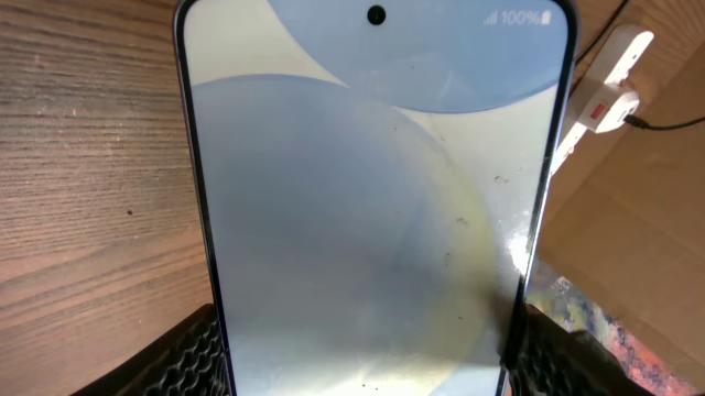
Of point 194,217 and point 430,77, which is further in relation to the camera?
point 194,217

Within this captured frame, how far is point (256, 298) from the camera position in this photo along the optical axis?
0.088 metres

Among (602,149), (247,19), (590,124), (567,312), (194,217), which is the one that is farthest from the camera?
(567,312)

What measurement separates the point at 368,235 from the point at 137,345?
26.3cm

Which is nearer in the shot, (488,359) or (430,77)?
(430,77)

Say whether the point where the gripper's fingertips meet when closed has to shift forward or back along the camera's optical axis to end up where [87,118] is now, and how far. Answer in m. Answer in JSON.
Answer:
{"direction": "forward", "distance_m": 0.052}

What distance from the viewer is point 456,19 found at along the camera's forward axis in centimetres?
6.5

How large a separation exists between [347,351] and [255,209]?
4.5 centimetres

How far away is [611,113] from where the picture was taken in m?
0.394

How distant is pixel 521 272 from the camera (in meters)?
0.084

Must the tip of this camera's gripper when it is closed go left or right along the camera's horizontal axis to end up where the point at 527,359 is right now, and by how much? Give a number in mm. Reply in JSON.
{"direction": "right", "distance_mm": 43}

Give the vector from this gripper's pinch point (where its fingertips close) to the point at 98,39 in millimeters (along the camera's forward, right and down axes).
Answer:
(37, -95, -94)

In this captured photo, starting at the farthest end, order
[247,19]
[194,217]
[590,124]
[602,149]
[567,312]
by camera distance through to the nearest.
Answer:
[567,312]
[602,149]
[590,124]
[194,217]
[247,19]

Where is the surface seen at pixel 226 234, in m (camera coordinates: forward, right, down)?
(0.082, -0.029, 0.008)

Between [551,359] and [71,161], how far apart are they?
0.624 feet

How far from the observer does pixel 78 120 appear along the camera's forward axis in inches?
5.75

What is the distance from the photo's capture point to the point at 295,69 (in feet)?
0.226

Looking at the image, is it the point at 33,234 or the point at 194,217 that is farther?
the point at 194,217

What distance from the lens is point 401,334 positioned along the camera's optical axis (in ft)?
0.300

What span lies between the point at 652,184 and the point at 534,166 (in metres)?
0.840

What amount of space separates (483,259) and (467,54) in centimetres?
4.5

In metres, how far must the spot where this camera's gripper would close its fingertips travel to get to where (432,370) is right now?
0.025

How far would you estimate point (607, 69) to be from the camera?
0.392 m

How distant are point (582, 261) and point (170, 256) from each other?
2.893 feet

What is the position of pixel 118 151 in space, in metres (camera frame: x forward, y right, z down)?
(0.163, -0.108, -0.022)

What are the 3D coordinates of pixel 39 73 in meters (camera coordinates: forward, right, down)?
(0.129, -0.115, -0.046)

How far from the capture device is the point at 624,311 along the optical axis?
30.20 inches
